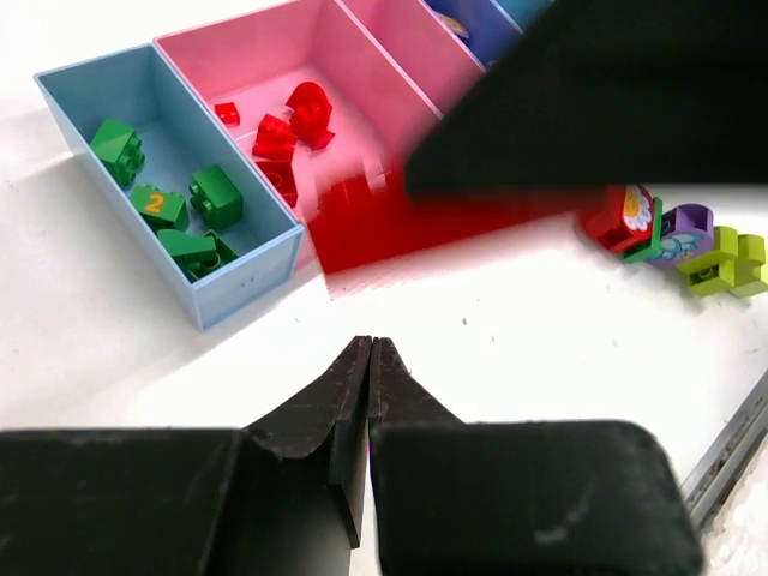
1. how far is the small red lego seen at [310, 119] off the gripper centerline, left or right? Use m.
left 0.055 m
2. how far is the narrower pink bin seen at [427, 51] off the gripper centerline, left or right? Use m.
right 0.043 m
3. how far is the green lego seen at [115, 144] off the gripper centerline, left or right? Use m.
left 0.173 m
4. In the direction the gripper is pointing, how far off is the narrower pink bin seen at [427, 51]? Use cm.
approx. 35.3 cm
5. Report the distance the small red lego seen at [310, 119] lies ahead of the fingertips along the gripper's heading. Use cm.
approx. 26.1 cm
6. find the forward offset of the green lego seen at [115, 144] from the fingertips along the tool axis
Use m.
approx. 0.189 m
